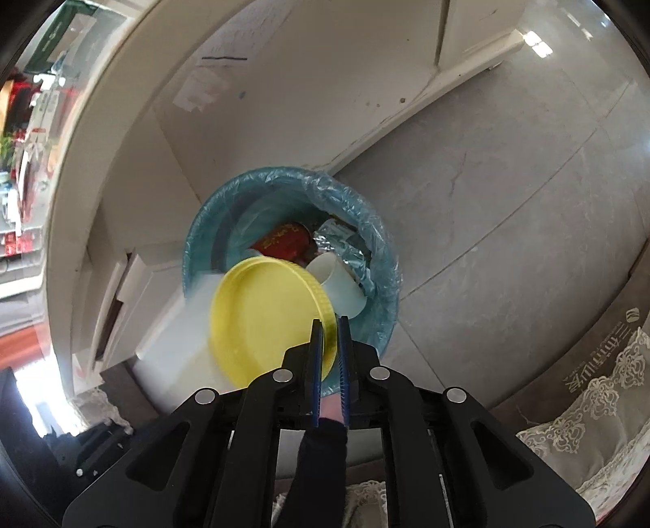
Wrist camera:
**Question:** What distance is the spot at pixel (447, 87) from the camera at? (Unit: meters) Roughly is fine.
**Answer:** 0.31 m

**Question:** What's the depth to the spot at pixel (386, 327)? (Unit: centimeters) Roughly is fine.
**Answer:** 21 cm

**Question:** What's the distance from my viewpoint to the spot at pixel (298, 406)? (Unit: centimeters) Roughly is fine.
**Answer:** 7 cm

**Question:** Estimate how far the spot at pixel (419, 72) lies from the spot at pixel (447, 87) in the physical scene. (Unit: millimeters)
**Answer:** 55 mm

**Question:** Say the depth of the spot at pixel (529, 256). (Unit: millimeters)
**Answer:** 380 mm

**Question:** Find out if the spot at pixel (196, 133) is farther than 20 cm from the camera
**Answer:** Yes

